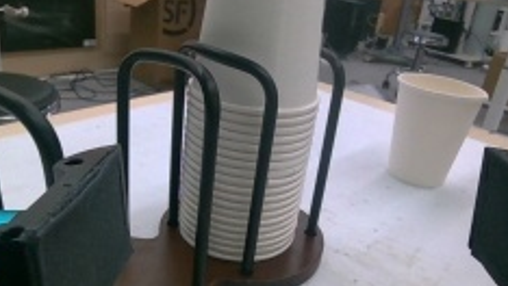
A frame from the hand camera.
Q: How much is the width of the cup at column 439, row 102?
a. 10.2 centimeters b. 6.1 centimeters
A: b.
